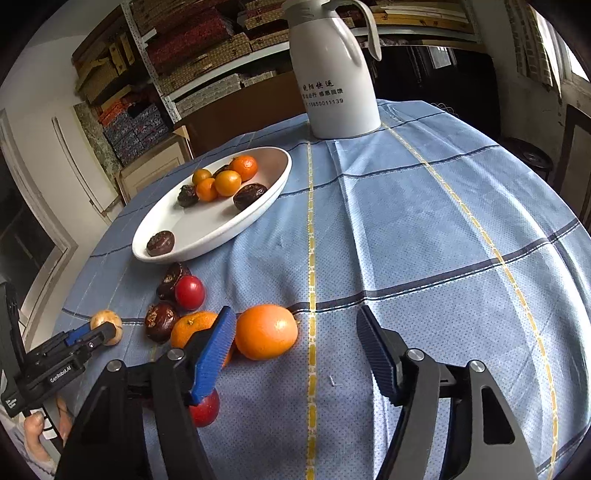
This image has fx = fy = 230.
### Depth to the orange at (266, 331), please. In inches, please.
approx. 5.0 inches

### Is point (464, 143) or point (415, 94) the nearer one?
point (464, 143)

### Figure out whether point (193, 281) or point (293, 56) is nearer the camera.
point (193, 281)

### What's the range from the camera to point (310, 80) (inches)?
approx. 12.1 inches

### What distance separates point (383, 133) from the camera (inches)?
approx. 13.4 inches

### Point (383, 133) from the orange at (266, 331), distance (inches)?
approx. 14.7 inches

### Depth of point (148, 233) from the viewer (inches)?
approx. 11.8 inches

